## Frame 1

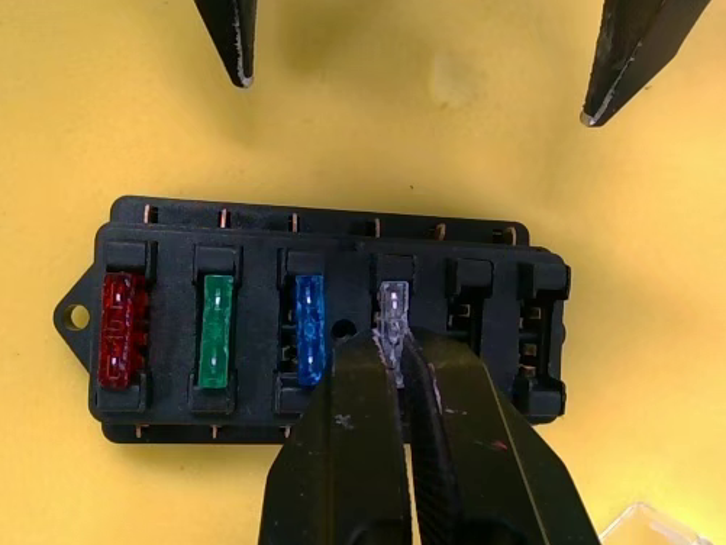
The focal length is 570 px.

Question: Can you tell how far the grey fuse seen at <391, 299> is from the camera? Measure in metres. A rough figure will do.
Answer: 0.11 meters.

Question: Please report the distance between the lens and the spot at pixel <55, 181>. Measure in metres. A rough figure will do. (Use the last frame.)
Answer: 0.12 meters.

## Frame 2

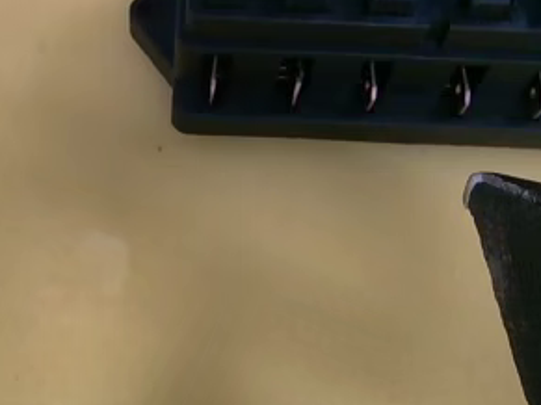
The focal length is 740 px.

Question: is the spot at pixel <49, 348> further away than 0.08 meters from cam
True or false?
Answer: True.

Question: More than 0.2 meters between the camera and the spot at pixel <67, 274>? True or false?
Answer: False.

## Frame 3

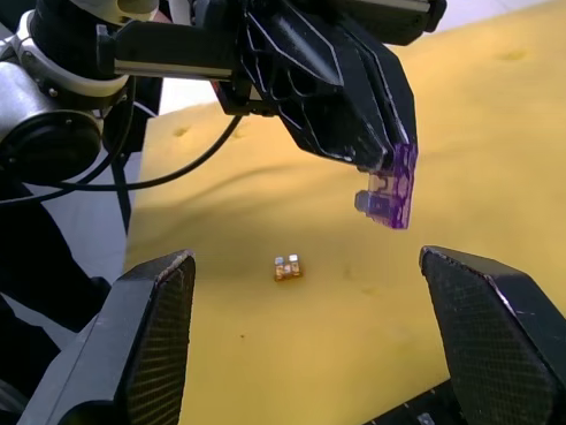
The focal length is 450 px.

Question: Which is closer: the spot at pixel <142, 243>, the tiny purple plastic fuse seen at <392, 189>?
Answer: The tiny purple plastic fuse seen at <392, 189>.

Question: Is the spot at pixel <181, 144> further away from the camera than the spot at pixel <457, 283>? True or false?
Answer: True.

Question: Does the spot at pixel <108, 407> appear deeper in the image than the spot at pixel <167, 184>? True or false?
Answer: False.

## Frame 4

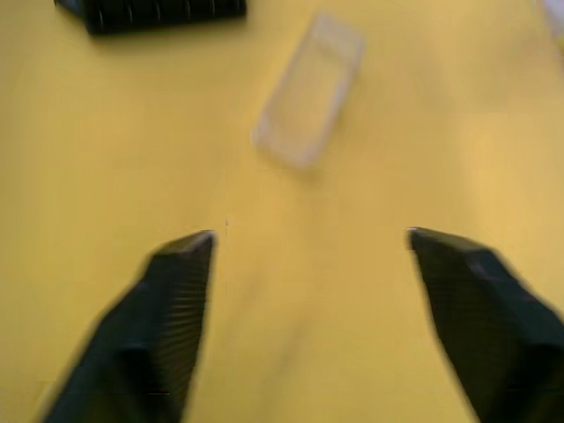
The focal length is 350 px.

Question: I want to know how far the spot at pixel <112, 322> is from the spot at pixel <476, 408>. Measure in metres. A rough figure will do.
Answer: 0.07 meters.

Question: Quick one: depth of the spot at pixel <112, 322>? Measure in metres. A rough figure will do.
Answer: 0.06 meters.

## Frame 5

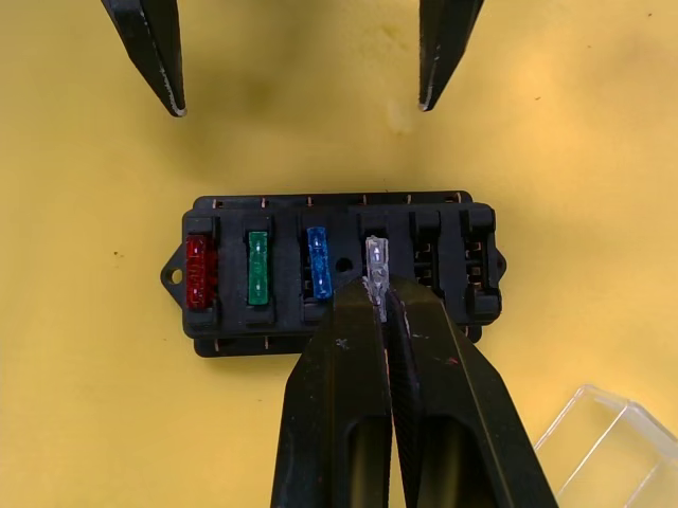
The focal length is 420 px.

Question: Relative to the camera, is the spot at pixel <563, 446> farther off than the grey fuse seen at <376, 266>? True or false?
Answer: True.

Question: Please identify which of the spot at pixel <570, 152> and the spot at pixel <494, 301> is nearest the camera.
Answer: The spot at pixel <494, 301>.

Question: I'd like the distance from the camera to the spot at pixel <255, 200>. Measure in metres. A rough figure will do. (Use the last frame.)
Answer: 0.13 meters.

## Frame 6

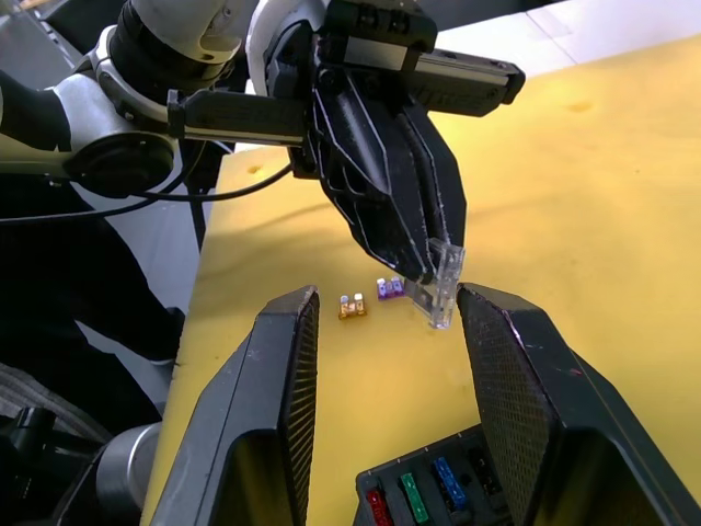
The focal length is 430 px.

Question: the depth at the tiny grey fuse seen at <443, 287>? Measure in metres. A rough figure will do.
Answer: 0.09 meters.

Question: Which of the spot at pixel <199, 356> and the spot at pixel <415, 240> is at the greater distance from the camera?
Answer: The spot at pixel <199, 356>.

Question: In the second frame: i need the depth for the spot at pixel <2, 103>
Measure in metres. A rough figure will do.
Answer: 0.16 meters.

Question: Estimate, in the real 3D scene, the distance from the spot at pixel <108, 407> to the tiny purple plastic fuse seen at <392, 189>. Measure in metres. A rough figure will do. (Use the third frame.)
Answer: 0.07 meters.

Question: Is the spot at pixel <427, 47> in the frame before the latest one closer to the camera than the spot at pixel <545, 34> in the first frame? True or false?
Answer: True.

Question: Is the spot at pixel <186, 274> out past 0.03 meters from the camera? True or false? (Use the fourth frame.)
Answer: True.

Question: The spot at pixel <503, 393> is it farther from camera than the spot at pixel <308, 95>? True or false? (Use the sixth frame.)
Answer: False.

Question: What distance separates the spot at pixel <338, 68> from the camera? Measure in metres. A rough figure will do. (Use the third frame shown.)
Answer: 0.10 meters.

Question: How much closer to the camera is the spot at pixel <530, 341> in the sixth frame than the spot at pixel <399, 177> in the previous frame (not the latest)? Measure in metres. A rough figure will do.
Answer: 0.08 meters.

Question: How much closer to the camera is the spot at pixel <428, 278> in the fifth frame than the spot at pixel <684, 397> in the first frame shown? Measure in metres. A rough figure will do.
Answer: 0.02 meters.

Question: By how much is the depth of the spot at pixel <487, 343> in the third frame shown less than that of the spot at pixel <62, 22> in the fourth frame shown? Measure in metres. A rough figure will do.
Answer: 0.11 meters.

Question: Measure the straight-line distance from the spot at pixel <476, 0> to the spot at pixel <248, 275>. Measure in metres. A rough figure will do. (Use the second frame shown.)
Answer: 0.07 meters.

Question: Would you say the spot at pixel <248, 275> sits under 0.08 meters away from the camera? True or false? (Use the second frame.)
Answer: False.

